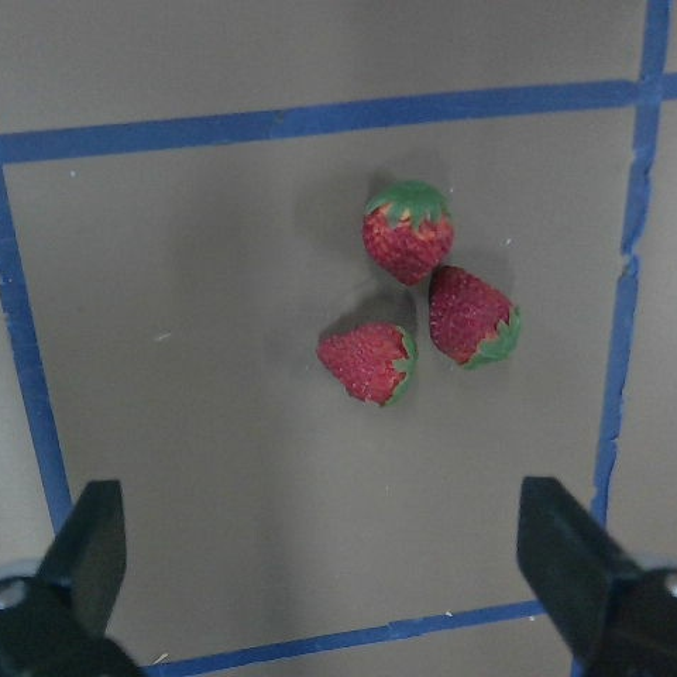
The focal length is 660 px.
narrower than 2 cm, the strawberry at x=476, y=323? Answer yes or no.
Answer: no
I want to know how far the strawberry at x=476, y=323 is from the camera. Answer in a sentence.
Answer: The distance from the camera to the strawberry at x=476, y=323 comes out to 23.5 cm.
